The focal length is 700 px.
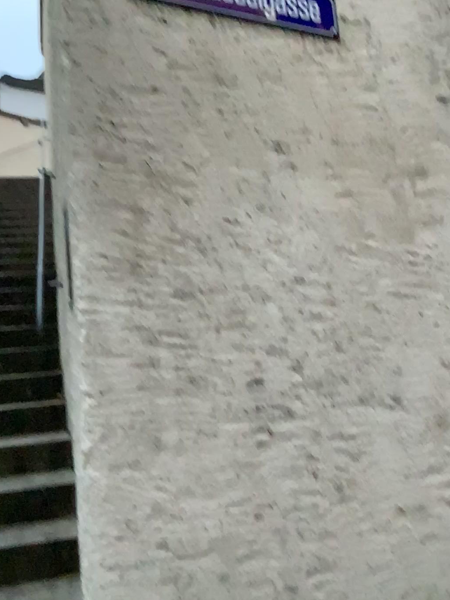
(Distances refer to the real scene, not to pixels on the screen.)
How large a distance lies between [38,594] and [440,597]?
1.56 meters

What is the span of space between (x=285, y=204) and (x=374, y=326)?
59 cm

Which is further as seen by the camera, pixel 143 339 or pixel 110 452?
pixel 143 339

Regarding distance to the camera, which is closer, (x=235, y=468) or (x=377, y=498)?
(x=235, y=468)

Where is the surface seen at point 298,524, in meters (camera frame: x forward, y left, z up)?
(2.39, -0.25, -0.77)

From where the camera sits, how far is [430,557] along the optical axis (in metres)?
2.64

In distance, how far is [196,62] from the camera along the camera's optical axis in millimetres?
2567

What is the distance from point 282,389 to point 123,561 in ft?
2.56

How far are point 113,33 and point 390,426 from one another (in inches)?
68.3

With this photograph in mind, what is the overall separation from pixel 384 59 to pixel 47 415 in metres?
2.51

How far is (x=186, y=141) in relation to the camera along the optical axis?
2.48m

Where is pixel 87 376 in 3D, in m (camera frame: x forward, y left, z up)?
(2.15, 0.42, -0.23)

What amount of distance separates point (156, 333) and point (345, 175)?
3.48 ft

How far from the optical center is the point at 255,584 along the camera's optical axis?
7.46 ft

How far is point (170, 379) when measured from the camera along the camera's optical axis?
228cm

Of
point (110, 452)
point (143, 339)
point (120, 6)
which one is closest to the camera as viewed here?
point (110, 452)

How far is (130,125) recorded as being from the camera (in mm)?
2364

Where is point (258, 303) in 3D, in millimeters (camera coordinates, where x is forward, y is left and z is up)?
(2497, -121, -13)

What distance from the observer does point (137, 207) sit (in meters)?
2.33

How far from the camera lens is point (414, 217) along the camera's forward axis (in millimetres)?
2945

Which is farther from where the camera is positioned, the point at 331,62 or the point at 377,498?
the point at 331,62

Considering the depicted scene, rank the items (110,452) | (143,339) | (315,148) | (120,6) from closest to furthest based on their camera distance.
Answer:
(110,452) < (143,339) < (120,6) < (315,148)

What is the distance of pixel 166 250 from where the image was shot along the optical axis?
237 centimetres
